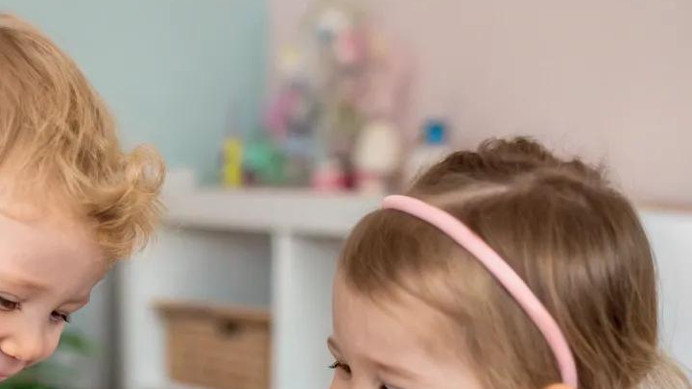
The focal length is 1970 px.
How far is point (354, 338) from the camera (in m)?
1.10
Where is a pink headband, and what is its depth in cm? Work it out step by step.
Pixel: (496, 274)
Endpoints: (406, 194), (578, 387)
Span in pixels = sqrt((578 - 406)**2 + (387 - 194)**2) = 259 px
Physical span ~ 14.0 cm
Distance from the camera = focal length * physical span / span in pixels = 1970 * 14.0 / 259 = 106.5 cm
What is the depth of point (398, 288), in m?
1.08
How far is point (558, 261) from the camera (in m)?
1.08
